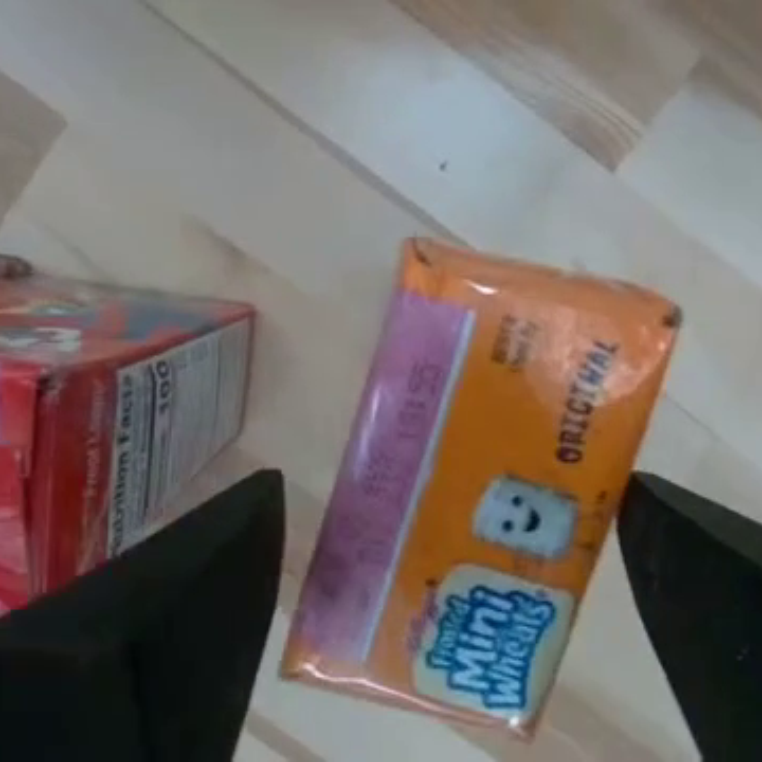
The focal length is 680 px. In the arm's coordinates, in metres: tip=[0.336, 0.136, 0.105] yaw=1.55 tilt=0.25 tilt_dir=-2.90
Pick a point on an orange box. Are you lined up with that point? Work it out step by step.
Orange box: pixel (521, 356)
Spot straight below the gripper: (452, 501)
Offset right in the picture ≈ 0.009 m
Offset up in the picture ≈ 0.024 m
Picture right, in the arm's axes = (cos(yaw), sin(yaw)) = (cos(1.55), sin(1.55)) = (0.021, 1.000)
Picture up, in the arm's axes = (-sin(yaw), cos(yaw)) = (-1.000, 0.021)
Move = offset right × picture right + offset up × picture up = 0.009 × (0.021, 1.000) + 0.024 × (-1.000, 0.021) = (-0.024, 0.010) m
Goal = tip + move = (0.336, 0.136) + (-0.024, 0.010) = (0.312, 0.146) m
Distance to move = √((-0.024)² + 0.010²) = 0.026 m
Lined up (within 0.02 m)? 0.026 ≥ 0.02, so no
